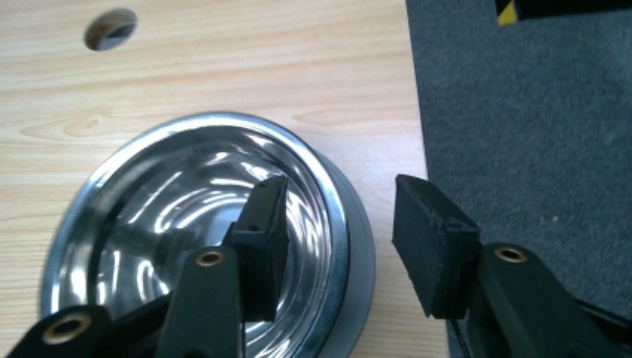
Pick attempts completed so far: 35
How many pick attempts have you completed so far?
I have completed 35 pick attempts so far.
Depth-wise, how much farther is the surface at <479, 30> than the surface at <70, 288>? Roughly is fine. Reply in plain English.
0.95 metres more distance.
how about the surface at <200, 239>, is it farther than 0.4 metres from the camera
no
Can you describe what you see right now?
I see a shiny metal bowl on a light wooden surface with a round hole in it, my black gripper fingers in front, and a dark grey carpet-like surface on the right.
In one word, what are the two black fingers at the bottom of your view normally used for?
Gripping
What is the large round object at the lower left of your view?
It is a shiny metal bowl.
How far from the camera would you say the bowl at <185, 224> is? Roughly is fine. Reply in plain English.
Around 0.18 metres.
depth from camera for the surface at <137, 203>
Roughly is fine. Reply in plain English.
The surface at <137, 203> sits about 0.17 metres away.
